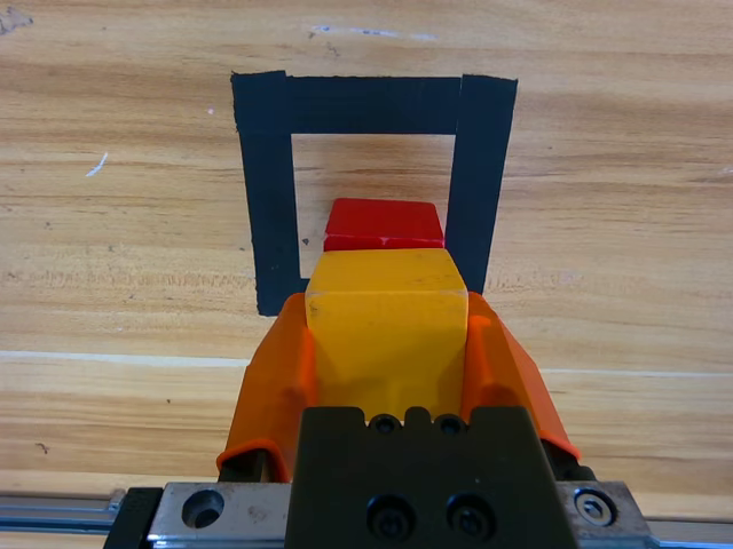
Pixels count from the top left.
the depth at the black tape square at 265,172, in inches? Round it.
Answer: Approx. 7 in.
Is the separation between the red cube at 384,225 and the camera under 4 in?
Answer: No.
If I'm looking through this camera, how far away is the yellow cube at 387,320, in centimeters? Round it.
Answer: Approx. 12 cm.
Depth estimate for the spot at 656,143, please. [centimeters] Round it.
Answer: Approx. 17 cm.
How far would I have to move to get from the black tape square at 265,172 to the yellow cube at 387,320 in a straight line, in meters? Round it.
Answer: Approx. 0.09 m.
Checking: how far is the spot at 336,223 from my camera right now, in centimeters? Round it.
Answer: Approx. 15 cm.
